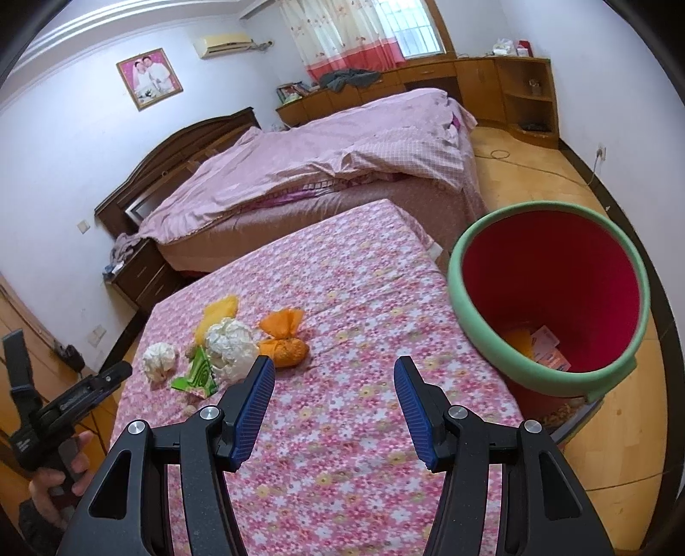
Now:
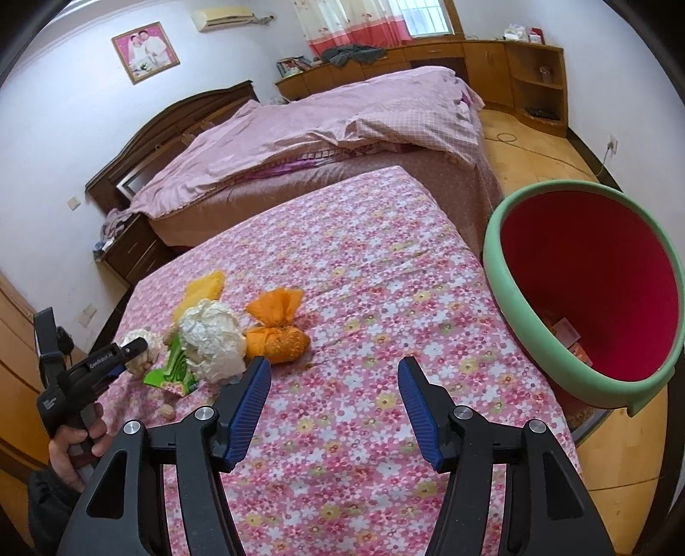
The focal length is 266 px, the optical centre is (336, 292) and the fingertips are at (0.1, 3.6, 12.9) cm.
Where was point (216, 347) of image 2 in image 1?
[237, 353]
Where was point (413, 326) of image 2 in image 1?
[388, 335]
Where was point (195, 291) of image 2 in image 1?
[212, 313]
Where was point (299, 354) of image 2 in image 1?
[300, 359]
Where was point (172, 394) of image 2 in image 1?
[195, 397]
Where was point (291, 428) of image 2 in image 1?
[294, 416]
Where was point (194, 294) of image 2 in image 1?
[212, 314]
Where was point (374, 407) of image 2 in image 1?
[358, 396]
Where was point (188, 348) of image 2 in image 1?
[213, 356]
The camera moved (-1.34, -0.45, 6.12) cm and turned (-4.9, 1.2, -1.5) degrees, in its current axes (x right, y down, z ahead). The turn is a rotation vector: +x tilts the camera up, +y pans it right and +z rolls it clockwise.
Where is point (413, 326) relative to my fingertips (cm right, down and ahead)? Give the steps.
Same point in image 1: (388, 335)
Lens distortion: small
With the camera's turn undone = (388, 335) rotated by (4.9, -1.2, 1.5) degrees = (381, 313)
Shift in x = 381 − 413 = -32 px
Pixels from centre = 381 − 336 = 45 px
Depth = (focal length × move right − pixels from centre × move ahead) / shift = (266 × (-1.34) − 45 × 6.12) / (-32) = (-356.44 − 275.4) / (-32) = -631.84 / (-32) = 19.7 cm
Right of the camera ≈ 5.9 cm
Down from the camera ≈ 2.6 cm
From the fingertips = (right, down, depth) − fingertips = (5.9, 2.6, 19.7) − (0.1, 3.6, 12.9) = (5.8, -1.0, 6.8) cm
Between the fingers? no
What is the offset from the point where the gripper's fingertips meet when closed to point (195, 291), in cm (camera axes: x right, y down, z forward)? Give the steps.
Same point in image 1: (212, 313)
Lens distortion: too large to triangulate
Depth by eye ≈ 30.2 cm
Right of the camera ≈ -17.9 cm
Down from the camera ≈ -0.1 cm
From the fingertips = (right, down, depth) − fingertips = (-17.9, -0.1, 30.2) − (0.1, 3.6, 12.9) = (-18.0, -3.7, 17.3) cm
Between the fingers? no
